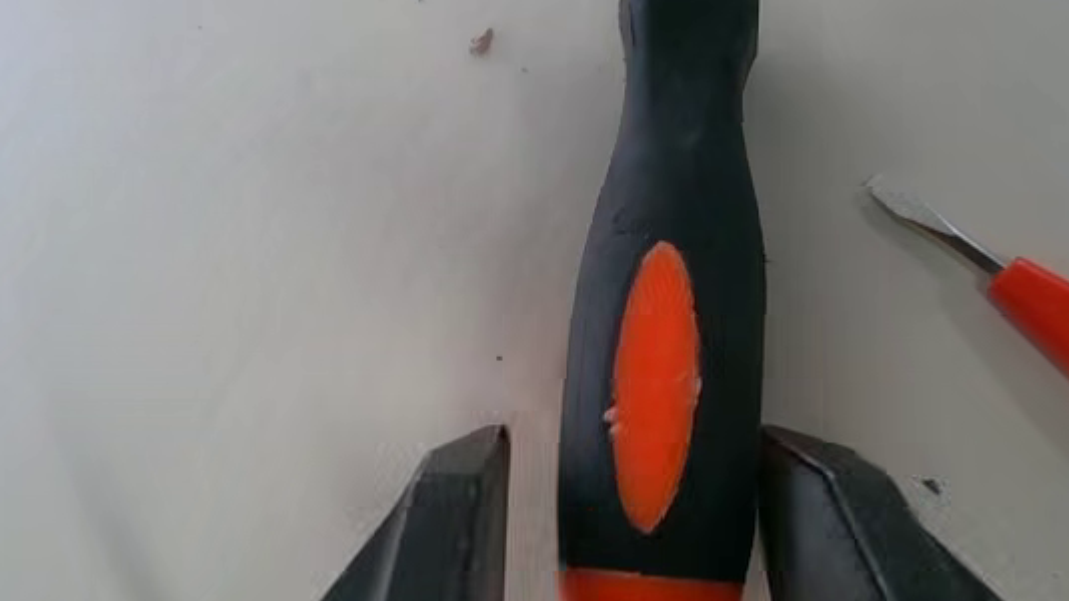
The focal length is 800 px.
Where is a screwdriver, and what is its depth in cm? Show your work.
Location: (661, 391)
Edge pixels: (578, 289), (764, 299)
Size in the image = √((764 − 578)² + (299 − 289)²) = 186 px
Real size ≈ 2.2 cm
Distance from the camera = focal length × real size ÷ size in the image = 800 × 2.2 ÷ 186 = 9.5 cm
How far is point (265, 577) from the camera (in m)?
0.11
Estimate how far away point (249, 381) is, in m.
0.11
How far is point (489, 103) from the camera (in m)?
0.12
